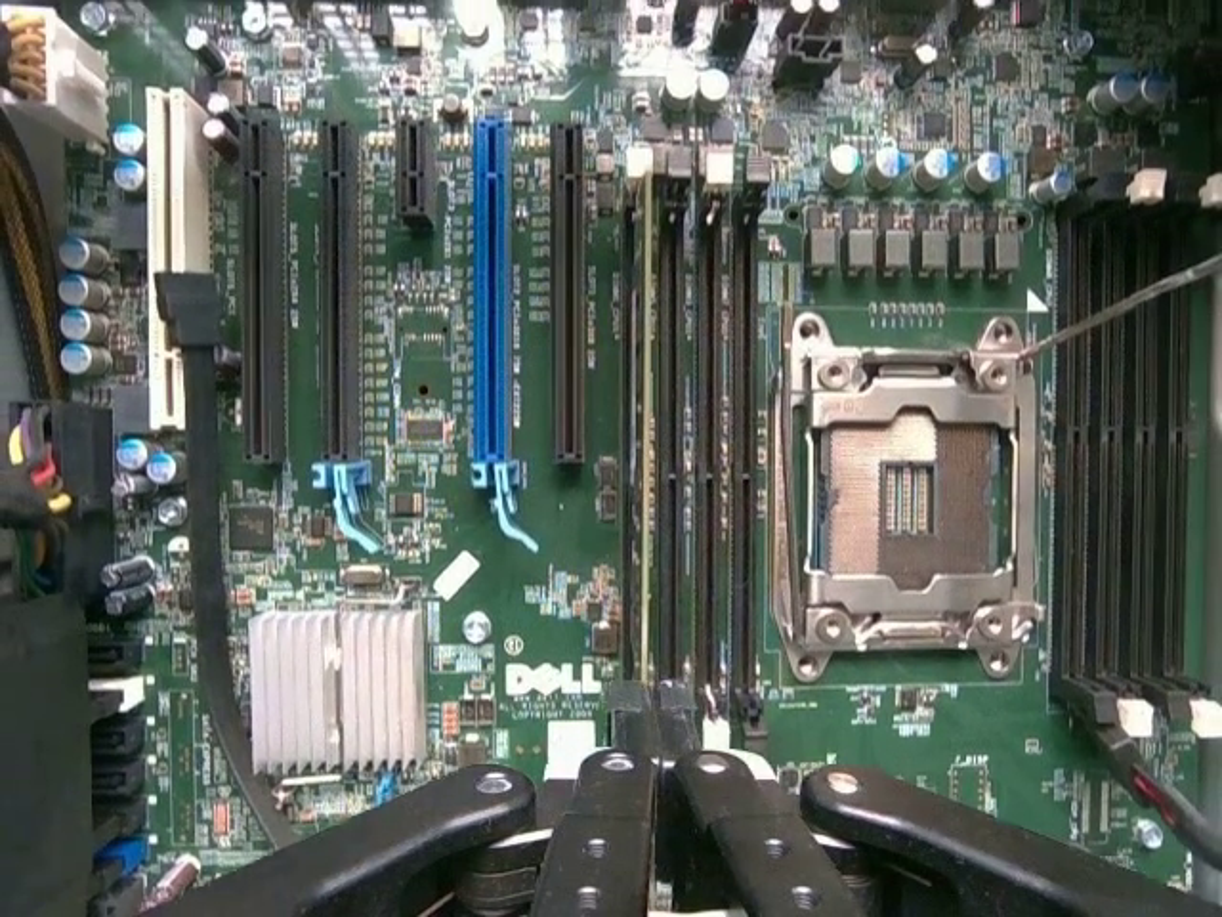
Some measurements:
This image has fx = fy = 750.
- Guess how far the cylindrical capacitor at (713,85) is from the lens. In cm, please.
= 20.4
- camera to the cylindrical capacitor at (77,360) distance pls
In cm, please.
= 19.7
